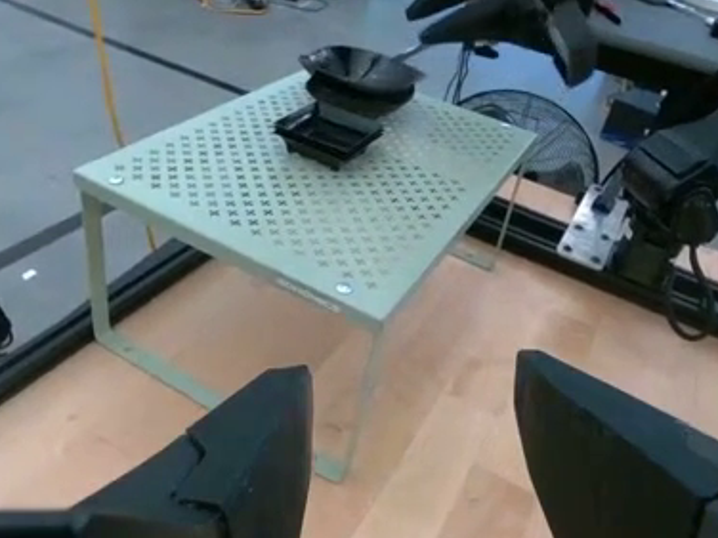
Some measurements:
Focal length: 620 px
| measured depth of the green stand @ (308,186) | 16.8 inches. |
| greater camera distance (pixel (655,447), pixel (644,222)) | Pixel (644,222). |
| Euclidean distance pixel (342,483) to pixel (655,447) | 14.7 inches. |
